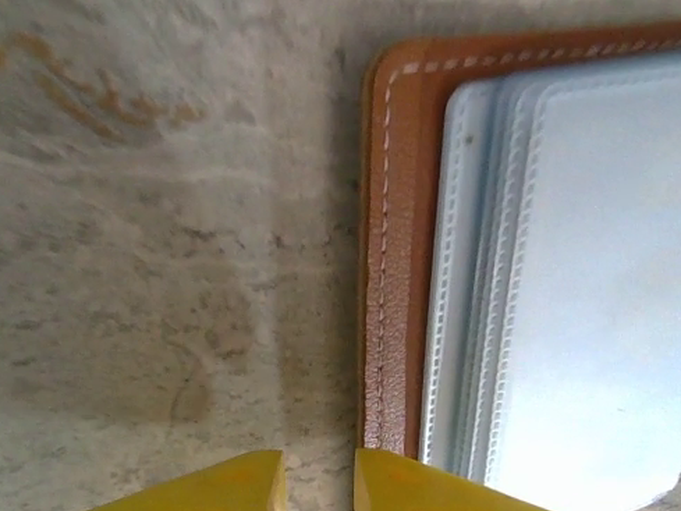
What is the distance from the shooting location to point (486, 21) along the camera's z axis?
7.7 centimetres

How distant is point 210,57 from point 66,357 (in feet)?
0.151

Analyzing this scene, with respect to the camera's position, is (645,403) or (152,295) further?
(645,403)

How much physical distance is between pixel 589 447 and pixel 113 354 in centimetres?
9.0

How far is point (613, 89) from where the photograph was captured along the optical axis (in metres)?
0.074

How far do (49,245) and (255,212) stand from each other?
0.027 m

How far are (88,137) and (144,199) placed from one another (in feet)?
0.033

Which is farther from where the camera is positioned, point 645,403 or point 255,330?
point 645,403

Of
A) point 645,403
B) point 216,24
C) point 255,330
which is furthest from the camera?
point 645,403

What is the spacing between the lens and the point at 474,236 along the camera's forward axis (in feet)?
0.267

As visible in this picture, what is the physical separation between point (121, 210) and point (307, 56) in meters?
0.031

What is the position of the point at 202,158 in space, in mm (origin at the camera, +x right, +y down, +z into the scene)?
(-18, -13, 71)

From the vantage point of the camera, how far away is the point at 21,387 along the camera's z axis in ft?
0.245

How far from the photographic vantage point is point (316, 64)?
0.071 meters

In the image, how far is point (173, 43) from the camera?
0.209 feet

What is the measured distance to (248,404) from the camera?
91mm

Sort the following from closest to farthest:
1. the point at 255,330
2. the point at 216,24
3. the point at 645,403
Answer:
the point at 216,24 → the point at 255,330 → the point at 645,403

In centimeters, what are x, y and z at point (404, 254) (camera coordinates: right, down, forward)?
(0.9, 0.0, 8.1)

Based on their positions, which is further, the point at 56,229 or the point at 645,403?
the point at 645,403

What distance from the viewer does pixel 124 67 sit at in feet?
0.206

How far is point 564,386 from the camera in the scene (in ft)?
0.318

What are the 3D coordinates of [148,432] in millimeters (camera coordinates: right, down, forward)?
(-31, 29, 86)

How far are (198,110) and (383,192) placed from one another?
0.027 meters
